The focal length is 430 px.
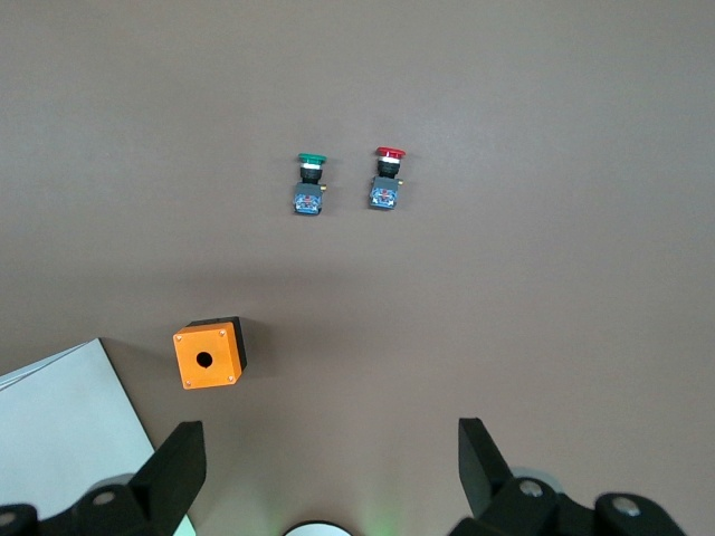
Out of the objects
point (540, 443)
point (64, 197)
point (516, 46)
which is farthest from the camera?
point (540, 443)

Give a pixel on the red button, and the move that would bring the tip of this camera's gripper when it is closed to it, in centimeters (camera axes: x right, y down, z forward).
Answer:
[387, 178], offset (4.6, -18.0, 40.4)

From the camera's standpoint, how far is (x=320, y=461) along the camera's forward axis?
2.192ft

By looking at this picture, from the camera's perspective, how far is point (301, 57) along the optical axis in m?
0.563

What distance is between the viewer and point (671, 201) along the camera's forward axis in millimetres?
592

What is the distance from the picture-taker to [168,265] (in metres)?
0.614

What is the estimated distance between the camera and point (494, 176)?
23.19 inches

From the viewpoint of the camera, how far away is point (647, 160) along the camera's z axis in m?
0.583

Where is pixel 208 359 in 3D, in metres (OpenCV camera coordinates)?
(-0.204, 0.120, 0.581)

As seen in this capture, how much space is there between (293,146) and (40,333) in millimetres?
464

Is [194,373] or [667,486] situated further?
[667,486]

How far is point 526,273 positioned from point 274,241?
1.180 ft

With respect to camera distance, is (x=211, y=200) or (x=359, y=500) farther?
(x=359, y=500)

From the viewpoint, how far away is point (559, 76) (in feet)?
1.850

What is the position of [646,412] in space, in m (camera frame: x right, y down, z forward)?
(0.434, 0.217, 0.649)

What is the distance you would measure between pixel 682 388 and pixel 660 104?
41.3 centimetres

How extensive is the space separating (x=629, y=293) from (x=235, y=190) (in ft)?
1.896

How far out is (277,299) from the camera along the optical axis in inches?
24.51
